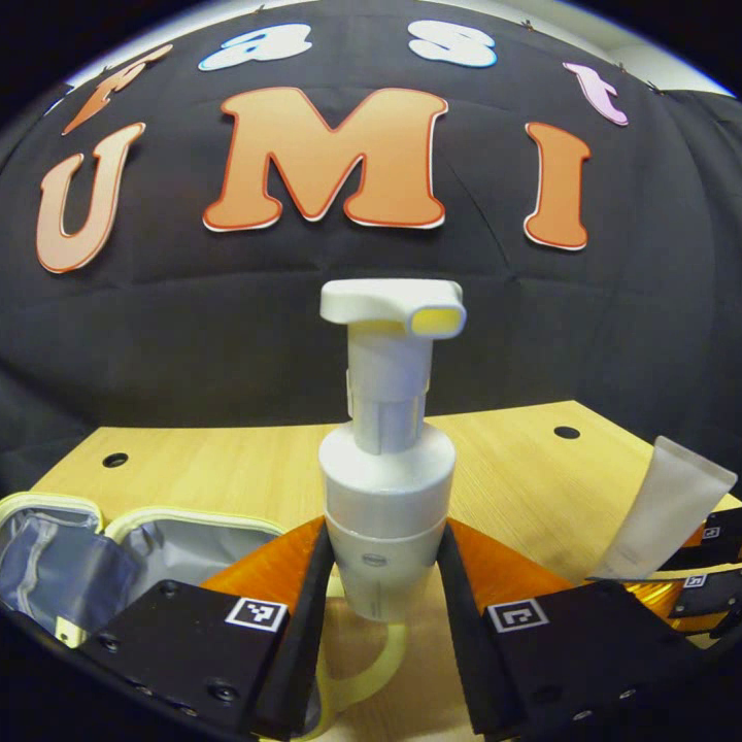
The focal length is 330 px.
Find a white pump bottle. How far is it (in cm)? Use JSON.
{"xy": [385, 454], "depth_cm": 9.4}
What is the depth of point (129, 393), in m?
0.535
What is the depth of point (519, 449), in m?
0.538
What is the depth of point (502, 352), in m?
0.645
